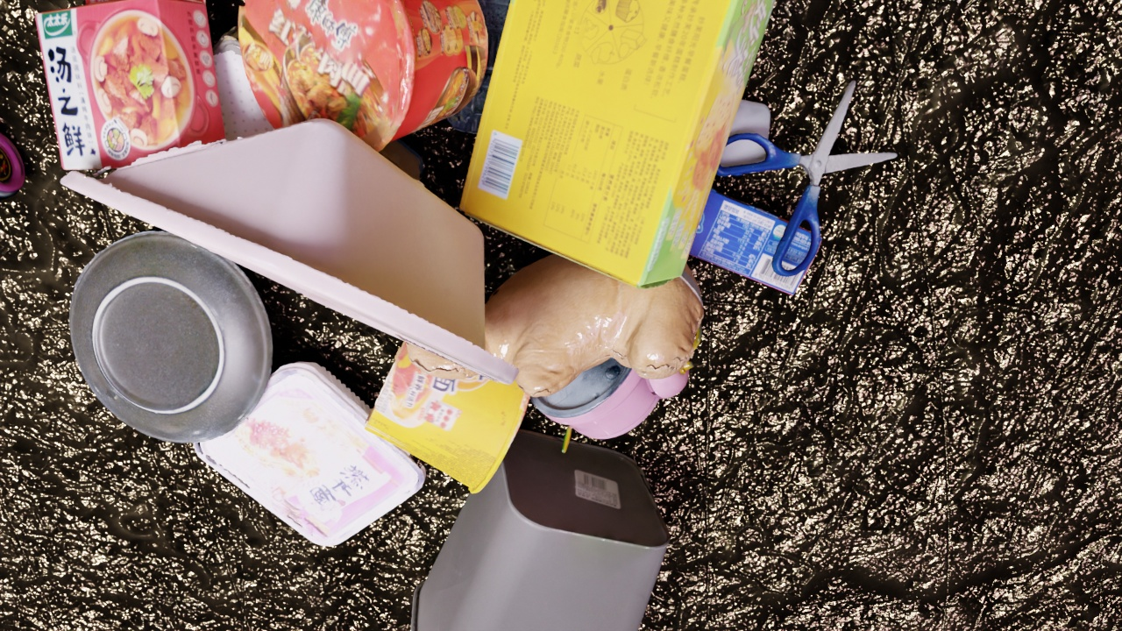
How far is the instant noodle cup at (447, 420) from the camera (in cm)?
68.4
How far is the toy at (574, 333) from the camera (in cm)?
62.6
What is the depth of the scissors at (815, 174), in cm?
63.5
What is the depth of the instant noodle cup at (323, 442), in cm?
73.4
